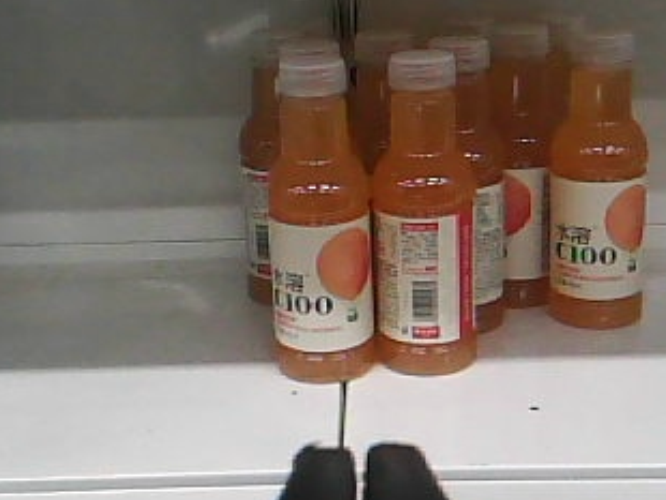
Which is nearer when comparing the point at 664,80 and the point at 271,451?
the point at 271,451

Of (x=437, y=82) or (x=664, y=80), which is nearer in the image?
(x=437, y=82)

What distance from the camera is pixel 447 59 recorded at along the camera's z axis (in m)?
0.62

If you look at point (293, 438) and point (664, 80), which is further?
point (664, 80)

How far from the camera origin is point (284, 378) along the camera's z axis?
0.67m

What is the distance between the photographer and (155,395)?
2.153 ft

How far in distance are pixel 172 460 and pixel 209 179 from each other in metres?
0.33

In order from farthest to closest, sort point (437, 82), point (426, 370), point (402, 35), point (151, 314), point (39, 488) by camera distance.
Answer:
point (151, 314) → point (402, 35) → point (426, 370) → point (437, 82) → point (39, 488)

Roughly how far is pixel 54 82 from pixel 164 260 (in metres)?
0.17

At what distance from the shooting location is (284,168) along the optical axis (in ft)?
2.08

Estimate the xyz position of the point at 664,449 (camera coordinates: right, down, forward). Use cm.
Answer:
(17.8, 10.8, 56.8)

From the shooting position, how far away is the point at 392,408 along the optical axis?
2.056 ft

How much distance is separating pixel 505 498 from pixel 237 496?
0.14 metres

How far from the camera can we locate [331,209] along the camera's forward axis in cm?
62.5

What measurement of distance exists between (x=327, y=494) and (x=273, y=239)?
54.6cm

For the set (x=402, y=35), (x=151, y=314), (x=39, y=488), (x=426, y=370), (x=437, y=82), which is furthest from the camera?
(x=151, y=314)

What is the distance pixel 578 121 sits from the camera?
2.270ft

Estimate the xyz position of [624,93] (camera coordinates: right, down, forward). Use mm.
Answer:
(188, -101, 684)

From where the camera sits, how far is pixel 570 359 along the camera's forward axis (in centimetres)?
67.5

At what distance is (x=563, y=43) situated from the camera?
28.38 inches

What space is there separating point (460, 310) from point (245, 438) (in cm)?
15.5

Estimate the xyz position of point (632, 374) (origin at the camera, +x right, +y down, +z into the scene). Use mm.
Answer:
(185, 77, 653)

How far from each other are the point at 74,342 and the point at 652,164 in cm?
46.7
